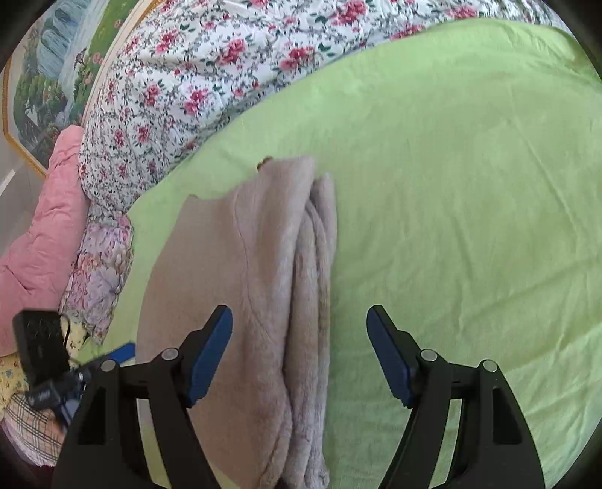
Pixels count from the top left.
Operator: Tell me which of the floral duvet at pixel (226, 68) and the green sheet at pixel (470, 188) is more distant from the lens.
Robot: the floral duvet
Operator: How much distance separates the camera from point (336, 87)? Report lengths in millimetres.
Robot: 256 mm
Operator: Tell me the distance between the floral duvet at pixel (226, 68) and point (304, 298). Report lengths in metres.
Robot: 0.36 m
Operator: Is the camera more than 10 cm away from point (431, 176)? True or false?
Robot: true
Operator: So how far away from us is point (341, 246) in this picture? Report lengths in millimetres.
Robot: 183 mm
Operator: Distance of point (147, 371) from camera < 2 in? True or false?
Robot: false
